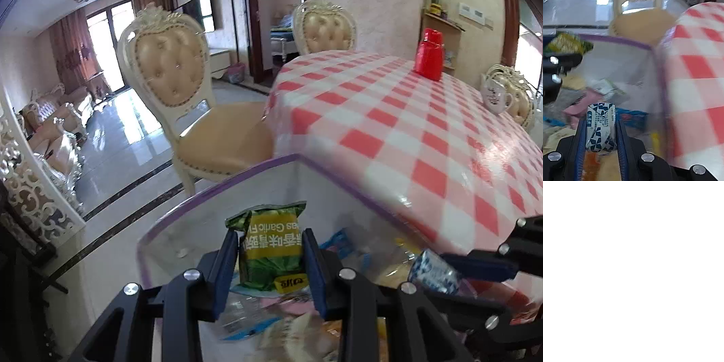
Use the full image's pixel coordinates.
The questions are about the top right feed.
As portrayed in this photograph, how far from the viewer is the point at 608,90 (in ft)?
1.121

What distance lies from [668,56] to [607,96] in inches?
5.59

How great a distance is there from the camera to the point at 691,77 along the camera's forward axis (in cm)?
26.5

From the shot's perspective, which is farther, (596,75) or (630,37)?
(630,37)

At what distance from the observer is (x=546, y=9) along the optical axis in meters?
1.825

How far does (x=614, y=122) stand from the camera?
0.121 metres

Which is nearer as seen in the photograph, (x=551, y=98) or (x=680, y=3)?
(x=551, y=98)

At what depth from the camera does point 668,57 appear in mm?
289

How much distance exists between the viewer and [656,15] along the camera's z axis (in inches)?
38.06

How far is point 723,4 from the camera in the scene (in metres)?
0.617

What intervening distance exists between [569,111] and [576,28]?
158.0 cm

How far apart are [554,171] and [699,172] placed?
2.74 inches

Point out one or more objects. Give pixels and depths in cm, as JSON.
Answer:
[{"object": "bin", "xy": [621, 41], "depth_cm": 32.2}, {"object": "small blue-and-white wrapped snack", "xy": [600, 130], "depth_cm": 11.5}]

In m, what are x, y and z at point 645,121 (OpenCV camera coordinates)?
(0.023, 0.057, 0.309)

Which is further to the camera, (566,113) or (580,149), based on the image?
(566,113)

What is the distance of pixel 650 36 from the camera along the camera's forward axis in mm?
811

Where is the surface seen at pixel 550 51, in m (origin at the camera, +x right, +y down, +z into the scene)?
(-0.089, -0.043, 0.163)

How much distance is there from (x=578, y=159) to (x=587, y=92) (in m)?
0.260
